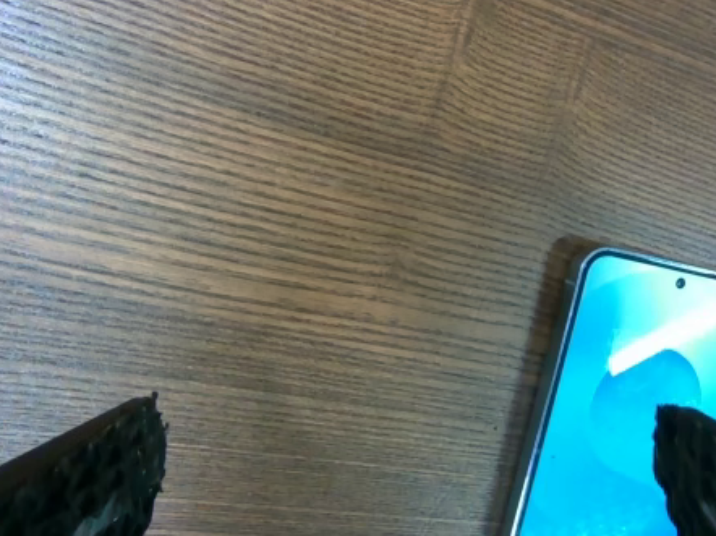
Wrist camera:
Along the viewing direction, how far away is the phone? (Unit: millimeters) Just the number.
159
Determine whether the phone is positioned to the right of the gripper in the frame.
Yes
